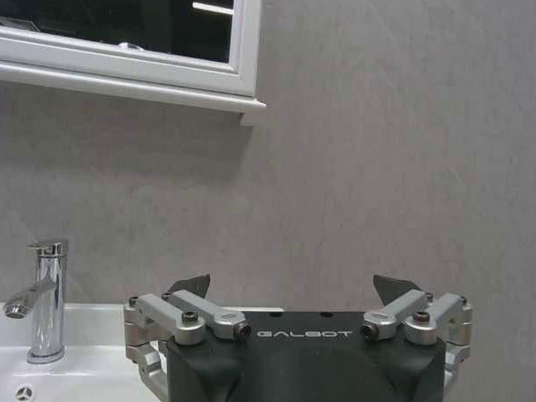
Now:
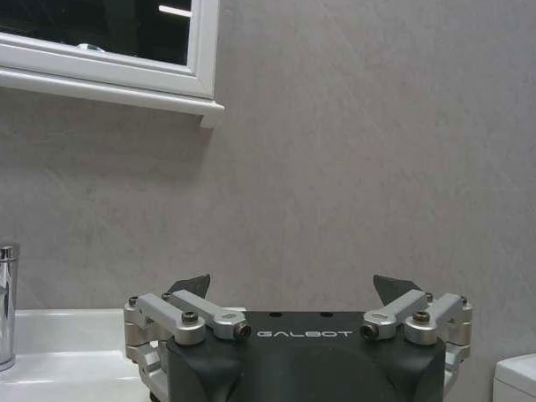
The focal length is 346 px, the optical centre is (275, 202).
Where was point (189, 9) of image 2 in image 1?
[231, 6]
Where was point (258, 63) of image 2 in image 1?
[298, 59]
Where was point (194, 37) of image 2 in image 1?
[236, 35]
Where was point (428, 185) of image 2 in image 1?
[475, 186]
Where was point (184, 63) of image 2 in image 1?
[227, 61]
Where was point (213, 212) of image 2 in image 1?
[251, 211]
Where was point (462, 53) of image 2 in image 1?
[516, 43]
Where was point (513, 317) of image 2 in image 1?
out of view
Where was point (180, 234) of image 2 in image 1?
[219, 233]
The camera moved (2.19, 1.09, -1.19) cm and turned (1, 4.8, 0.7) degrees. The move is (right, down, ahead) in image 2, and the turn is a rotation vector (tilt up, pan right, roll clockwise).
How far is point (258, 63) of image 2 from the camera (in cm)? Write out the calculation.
Same point in image 1: (298, 59)
Lens distortion: small
With the camera's turn undone = (298, 59) rotated by (-1, -4.8, -0.7) degrees = (267, 66)
Parallax in x = 267 - 258 = 9 px, too small to triangulate
Depth: about 74.5 cm
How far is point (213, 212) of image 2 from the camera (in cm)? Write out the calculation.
Same point in image 1: (251, 211)
Lens distortion: small
With the camera's turn undone = (251, 211) rotated by (-1, -4.8, -0.7) degrees = (222, 218)
Parallax in x = 222 - 213 = 9 px, too small to triangulate
Depth: about 70.6 cm
